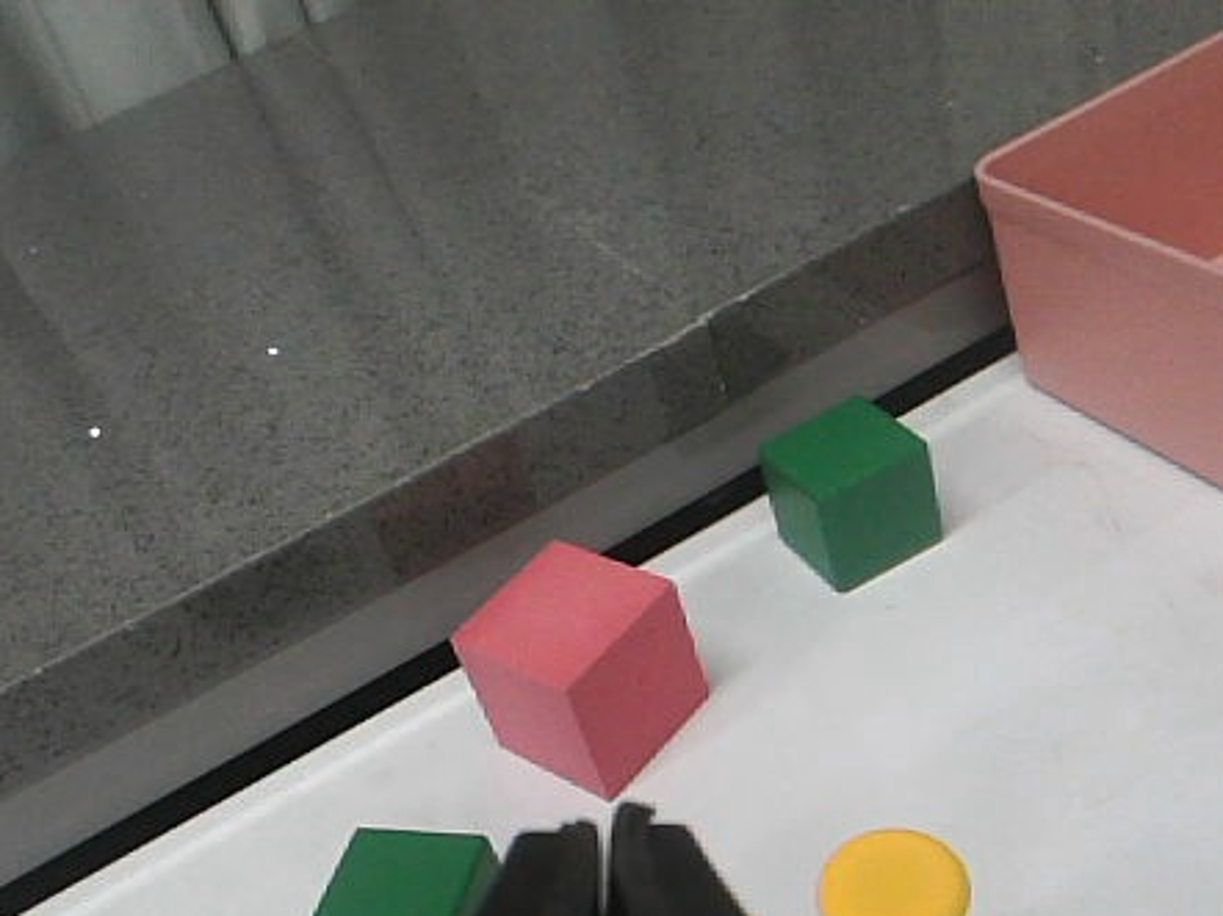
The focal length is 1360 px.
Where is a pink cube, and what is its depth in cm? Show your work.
Location: (582, 665)
Opposite edges: (507, 583), (663, 739)
Span in the image = sqrt((663 - 507)^2 + (739 - 583)^2) = 221 px
Real span: about 8.1 cm
Distance = focal length * real span / span in the image = 1360 * 8.1 / 221 = 49.8 cm
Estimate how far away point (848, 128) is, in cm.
62.2
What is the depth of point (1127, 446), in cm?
54.9
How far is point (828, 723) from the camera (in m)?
0.49
